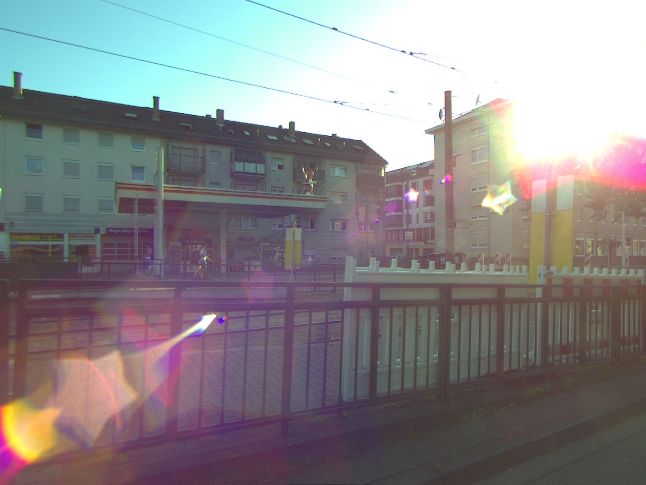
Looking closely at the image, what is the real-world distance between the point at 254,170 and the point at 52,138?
53.7 ft

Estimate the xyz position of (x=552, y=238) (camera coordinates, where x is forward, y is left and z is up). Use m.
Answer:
(4.73, -2.76, 0.05)

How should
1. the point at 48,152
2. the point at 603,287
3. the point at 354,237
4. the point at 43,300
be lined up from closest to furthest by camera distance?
the point at 603,287 → the point at 43,300 → the point at 48,152 → the point at 354,237

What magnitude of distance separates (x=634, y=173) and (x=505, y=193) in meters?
11.7

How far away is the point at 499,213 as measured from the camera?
3710 centimetres

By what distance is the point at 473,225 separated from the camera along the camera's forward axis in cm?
3962

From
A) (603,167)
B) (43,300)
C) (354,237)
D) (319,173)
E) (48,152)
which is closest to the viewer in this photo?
(43,300)

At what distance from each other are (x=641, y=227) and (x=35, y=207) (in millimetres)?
65560

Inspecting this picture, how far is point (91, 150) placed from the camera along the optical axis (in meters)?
33.5

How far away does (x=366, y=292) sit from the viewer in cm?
294

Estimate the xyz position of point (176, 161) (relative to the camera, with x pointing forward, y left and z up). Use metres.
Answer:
(36.76, 13.43, 7.13)

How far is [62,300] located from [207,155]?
30551mm

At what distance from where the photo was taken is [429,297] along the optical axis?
3.25 metres

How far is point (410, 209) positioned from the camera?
260ft

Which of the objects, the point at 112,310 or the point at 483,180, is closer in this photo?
the point at 112,310

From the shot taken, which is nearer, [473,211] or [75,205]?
[75,205]

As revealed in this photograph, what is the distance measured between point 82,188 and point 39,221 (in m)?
4.04

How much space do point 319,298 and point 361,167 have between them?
36.6m

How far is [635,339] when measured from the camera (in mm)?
5161

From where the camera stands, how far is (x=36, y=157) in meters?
32.0

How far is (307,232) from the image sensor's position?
4257 centimetres

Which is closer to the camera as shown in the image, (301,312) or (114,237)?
(301,312)

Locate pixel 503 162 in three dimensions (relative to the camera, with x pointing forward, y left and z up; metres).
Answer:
(36.70, -16.76, 7.14)
